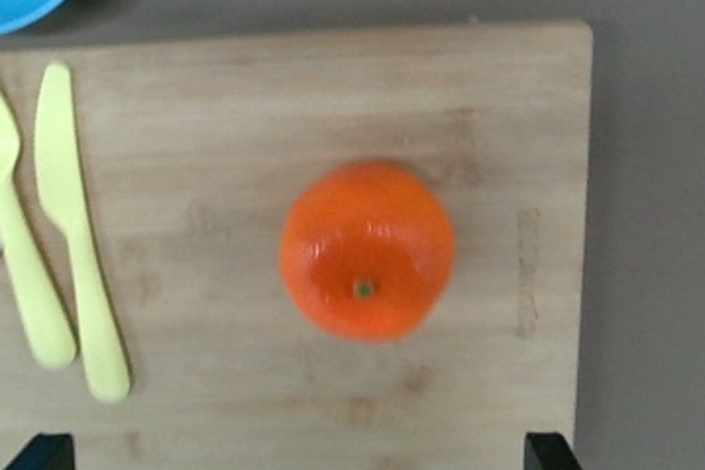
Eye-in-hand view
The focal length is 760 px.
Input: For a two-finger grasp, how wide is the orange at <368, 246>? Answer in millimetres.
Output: 73 mm, roughly.
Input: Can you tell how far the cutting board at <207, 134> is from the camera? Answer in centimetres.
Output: 34.5 cm.
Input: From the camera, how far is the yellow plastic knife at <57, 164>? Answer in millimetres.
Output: 348 mm from the camera.
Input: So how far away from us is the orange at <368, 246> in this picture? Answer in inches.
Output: Depth: 11.9 in.
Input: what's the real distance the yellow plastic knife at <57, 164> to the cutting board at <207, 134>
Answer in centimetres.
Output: I get 7.0 cm.
